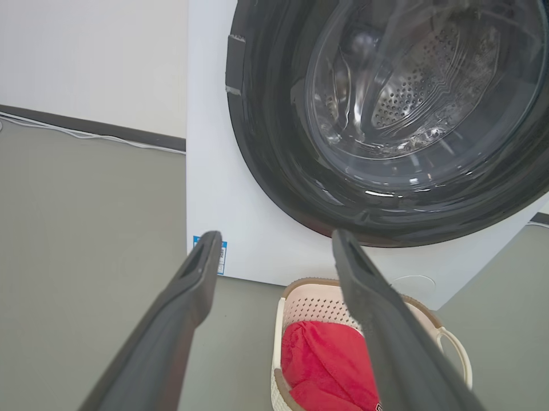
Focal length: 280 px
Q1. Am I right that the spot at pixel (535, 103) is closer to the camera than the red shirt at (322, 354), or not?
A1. Yes.

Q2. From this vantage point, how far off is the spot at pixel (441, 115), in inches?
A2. Roughly 16.1 in.

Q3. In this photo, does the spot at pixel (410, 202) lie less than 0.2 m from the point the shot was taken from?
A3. No.

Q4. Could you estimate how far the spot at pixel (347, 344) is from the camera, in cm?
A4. Roughly 49.3 cm.

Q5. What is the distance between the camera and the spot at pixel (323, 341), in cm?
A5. Roughly 49.5 cm.

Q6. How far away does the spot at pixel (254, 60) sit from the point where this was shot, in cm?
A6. Roughly 33.0 cm.

